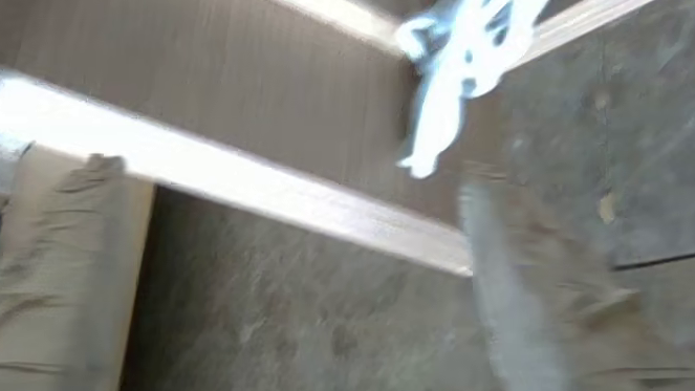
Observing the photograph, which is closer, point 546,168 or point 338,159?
point 338,159

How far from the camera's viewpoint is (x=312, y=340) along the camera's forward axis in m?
0.58

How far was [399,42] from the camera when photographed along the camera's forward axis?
31.7 cm

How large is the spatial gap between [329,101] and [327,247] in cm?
32.4

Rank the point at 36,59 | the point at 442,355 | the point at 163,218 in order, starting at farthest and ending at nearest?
the point at 163,218, the point at 442,355, the point at 36,59

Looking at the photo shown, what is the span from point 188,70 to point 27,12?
0.201ft

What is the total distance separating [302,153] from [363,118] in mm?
38

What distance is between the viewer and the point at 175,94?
9.75 inches

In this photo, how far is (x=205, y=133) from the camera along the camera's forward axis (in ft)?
0.83

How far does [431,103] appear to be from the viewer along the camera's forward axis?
0.29 meters

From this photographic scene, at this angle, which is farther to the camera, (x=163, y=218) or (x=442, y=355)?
(x=163, y=218)

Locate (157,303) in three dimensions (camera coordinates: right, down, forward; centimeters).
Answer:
(-25.6, 14.5, 87.7)

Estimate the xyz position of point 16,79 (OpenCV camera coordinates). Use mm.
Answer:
(-110, -39, 212)

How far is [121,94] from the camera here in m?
0.23

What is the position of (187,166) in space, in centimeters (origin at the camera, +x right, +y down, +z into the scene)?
(-6.3, -1.2, 25.9)

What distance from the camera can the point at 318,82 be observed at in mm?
291

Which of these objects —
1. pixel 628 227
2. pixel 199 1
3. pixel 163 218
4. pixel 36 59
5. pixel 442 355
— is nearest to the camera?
pixel 36 59

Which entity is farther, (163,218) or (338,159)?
(163,218)

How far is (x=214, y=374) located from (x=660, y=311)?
473mm

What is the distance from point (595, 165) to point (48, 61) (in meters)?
0.31

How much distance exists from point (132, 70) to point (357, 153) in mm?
103

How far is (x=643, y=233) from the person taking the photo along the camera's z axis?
1.223 feet

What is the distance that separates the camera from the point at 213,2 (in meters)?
0.27
